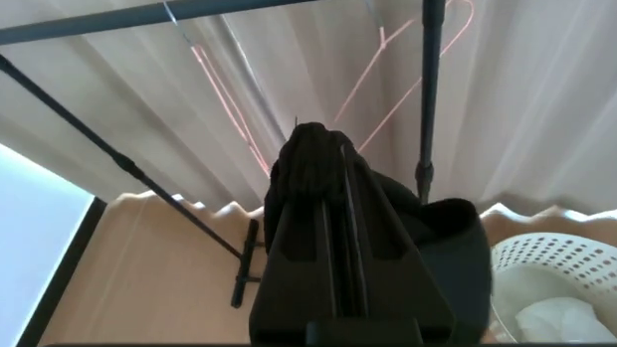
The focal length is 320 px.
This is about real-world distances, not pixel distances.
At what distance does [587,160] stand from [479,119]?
0.34 metres

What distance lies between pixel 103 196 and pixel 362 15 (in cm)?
173.1

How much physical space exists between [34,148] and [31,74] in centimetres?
60.1

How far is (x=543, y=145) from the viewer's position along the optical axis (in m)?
0.88

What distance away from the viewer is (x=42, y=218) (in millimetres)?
1612

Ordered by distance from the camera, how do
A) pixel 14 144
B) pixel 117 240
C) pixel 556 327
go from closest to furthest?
pixel 556 327 < pixel 14 144 < pixel 117 240

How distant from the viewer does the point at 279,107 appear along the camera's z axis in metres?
0.89

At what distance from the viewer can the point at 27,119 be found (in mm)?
1154

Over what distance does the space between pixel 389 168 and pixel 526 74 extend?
0.51 metres

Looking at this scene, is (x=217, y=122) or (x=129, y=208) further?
(x=129, y=208)

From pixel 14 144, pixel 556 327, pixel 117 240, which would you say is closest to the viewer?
pixel 556 327

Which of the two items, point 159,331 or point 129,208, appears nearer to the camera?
point 159,331

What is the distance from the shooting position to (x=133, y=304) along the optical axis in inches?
62.06

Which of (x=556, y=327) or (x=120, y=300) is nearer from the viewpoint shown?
(x=556, y=327)

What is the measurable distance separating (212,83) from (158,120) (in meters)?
0.30

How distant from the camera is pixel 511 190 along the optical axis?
1.09 meters

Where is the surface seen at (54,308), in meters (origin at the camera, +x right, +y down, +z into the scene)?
(-1.327, 0.707, 1.655)

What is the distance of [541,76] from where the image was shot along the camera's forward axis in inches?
27.21

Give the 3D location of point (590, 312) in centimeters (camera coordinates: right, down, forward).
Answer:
(89.9, 44.4, 102.2)

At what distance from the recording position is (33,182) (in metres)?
1.57

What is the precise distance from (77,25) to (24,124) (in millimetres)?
1041

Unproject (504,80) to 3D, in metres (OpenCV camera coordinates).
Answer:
(0.439, -0.210, 0.722)

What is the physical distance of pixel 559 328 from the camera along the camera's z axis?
0.98m
